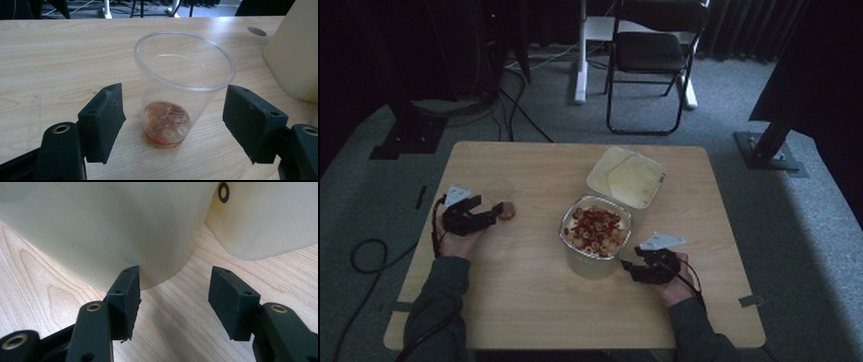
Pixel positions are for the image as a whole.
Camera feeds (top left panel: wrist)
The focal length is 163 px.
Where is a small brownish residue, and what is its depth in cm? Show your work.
Position in the image: (165, 123)
Endpoints: (142, 117), (188, 130)
Span in pixels = √((188 − 142)² + (130 − 117)²) = 48 px
Actual span ≈ 4.3 cm
Distance = focal length × actual span ÷ span in pixels = 163 × 4.3 ÷ 48 = 14.6 cm
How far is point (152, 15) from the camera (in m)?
1.780
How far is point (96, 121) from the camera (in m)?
0.068
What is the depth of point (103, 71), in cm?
22.8
